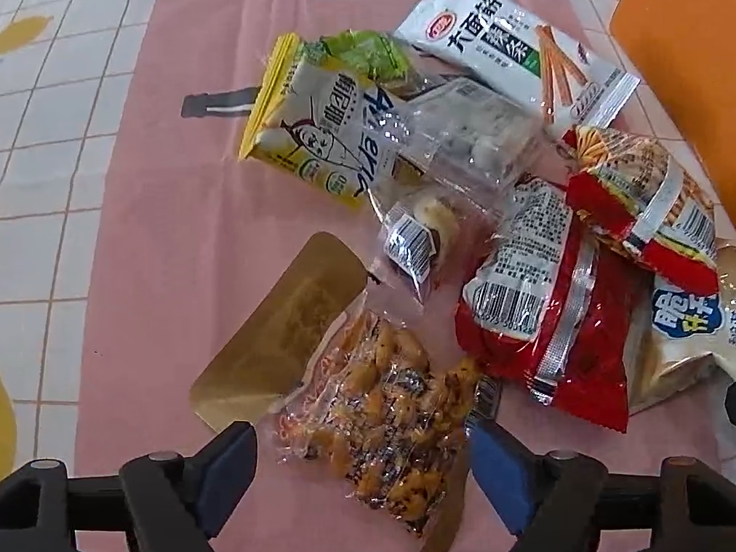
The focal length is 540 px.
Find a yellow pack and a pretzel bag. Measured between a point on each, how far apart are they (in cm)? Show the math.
Yellow pack: at (318, 124), depth ≈ 22.0 cm
Pretzel bag: at (637, 196), depth ≈ 19.7 cm
Offset in the image plane ≈ 13.4 cm
Depth offset = 22.0 - 19.7 = 2.3 cm
Total distance = sqrt(offset in the image plane^2 + depth offset^2) = sqrt(13.4^2 + 2.3^2) = 13.6 cm
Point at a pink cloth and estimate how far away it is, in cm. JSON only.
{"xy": [197, 232], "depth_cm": 23.5}
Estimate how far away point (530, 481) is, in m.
0.104
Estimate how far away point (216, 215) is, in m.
0.240
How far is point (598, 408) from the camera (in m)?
0.198
